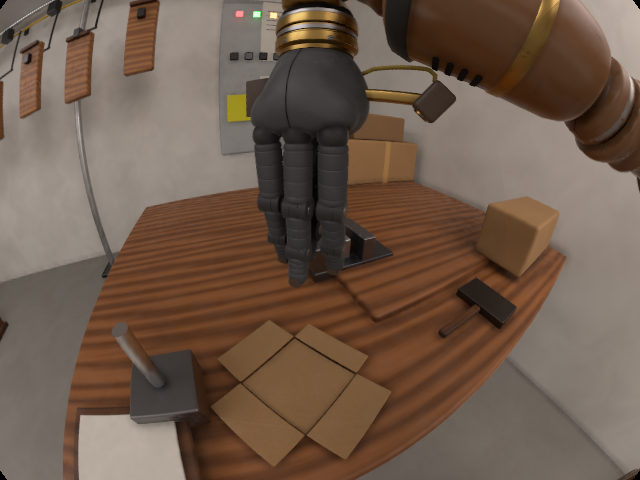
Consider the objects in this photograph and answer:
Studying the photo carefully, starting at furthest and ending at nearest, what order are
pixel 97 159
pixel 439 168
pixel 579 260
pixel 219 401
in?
pixel 97 159
pixel 439 168
pixel 579 260
pixel 219 401

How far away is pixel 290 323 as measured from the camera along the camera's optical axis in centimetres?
47.6

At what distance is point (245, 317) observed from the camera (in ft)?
1.582

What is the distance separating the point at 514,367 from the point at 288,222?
172.5 cm

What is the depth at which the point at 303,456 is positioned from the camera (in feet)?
0.776

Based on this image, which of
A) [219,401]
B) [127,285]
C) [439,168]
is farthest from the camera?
[439,168]

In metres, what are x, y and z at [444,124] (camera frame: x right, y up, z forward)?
(0.811, 0.752, 1.275)

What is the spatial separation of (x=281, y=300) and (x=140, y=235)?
0.733 metres

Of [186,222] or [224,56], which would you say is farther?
[224,56]

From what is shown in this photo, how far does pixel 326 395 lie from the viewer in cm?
32.7

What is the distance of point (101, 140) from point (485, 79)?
9.390 feet

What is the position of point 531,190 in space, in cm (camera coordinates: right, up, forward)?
(109.2, 25.5, 86.5)

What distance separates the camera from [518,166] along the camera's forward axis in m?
0.904

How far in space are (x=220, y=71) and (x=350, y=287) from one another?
2402 mm

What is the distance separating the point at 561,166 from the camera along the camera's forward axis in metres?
0.673

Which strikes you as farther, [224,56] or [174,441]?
[224,56]

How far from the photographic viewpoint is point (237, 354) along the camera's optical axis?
1.262 ft

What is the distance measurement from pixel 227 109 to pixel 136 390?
2398mm

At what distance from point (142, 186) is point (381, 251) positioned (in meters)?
2.479

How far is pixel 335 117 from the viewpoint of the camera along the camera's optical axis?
4.65 inches

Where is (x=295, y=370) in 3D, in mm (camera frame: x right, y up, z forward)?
(-43, -227, 369)

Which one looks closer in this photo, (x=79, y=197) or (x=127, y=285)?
(x=127, y=285)

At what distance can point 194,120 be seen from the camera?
6.368ft
